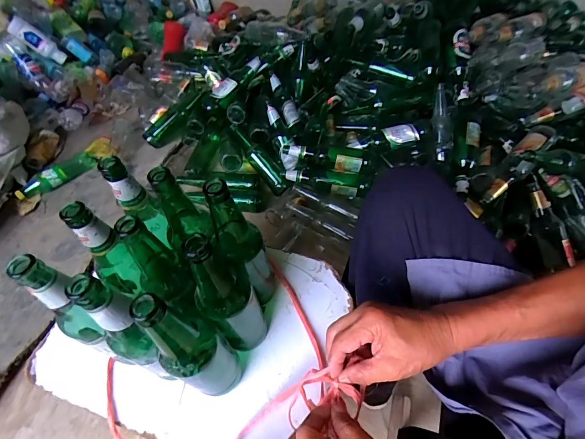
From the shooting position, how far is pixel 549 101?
0.899 metres

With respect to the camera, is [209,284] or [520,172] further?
[520,172]

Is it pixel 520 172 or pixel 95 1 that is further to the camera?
pixel 95 1

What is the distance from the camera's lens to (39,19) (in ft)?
4.020

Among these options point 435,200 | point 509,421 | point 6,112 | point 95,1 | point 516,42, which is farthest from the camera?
point 95,1

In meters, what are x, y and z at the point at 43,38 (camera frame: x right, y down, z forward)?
(-0.896, -0.653, 1.213)

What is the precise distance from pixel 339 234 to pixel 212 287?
57.7cm

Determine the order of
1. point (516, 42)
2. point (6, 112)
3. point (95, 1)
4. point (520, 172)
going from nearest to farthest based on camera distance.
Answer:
point (520, 172)
point (516, 42)
point (6, 112)
point (95, 1)

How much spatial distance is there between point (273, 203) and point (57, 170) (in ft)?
2.189

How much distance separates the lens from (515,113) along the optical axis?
945mm

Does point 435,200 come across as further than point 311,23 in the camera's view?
No

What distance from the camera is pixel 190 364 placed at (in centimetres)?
35.3

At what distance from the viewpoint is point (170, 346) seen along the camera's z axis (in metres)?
0.344

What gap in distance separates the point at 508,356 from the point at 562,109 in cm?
82.5

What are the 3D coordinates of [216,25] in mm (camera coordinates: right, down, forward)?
(-316, -809, 1403)

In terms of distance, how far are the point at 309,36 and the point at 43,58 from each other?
1000mm

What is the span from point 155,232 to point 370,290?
323mm

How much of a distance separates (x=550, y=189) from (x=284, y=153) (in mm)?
705

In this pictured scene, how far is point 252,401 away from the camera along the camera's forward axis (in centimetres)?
47.2

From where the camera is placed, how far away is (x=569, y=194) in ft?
2.855

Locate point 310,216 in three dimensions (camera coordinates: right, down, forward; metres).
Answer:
(0.047, -0.009, 0.910)

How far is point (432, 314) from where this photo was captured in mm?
360

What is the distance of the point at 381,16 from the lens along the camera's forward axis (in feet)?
3.326
